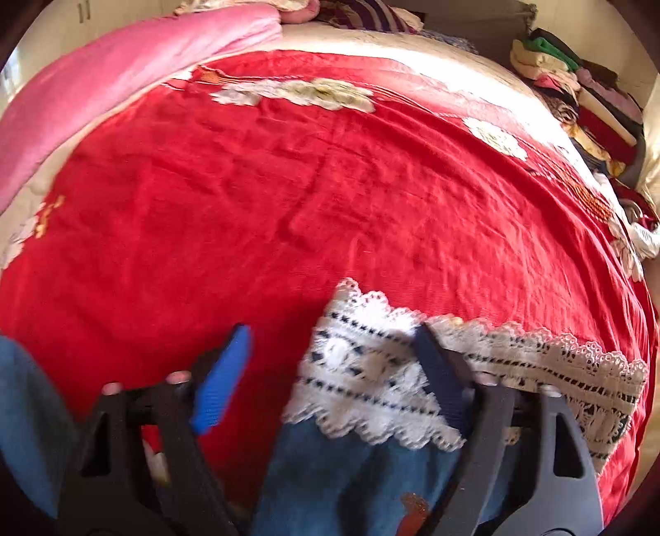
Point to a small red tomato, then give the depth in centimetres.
The camera can't see the small red tomato from here.

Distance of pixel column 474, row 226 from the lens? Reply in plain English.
I'd say 16.2 centimetres.

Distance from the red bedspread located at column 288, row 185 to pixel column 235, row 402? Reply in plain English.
Best guess: 13.6 centimetres.

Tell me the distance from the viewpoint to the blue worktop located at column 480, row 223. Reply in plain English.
I can't see the blue worktop here.

